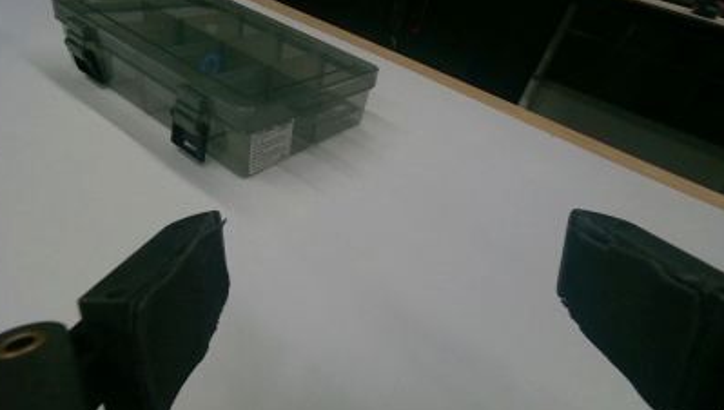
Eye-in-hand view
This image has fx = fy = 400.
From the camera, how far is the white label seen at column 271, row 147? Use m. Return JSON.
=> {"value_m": 0.236}
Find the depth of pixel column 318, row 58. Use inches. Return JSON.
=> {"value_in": 11.9}
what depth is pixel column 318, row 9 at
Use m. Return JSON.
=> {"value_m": 1.608}
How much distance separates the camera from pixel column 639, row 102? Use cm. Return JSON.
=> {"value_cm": 146.2}
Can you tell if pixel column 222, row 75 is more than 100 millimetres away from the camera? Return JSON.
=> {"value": true}
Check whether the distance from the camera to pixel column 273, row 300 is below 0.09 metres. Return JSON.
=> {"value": false}
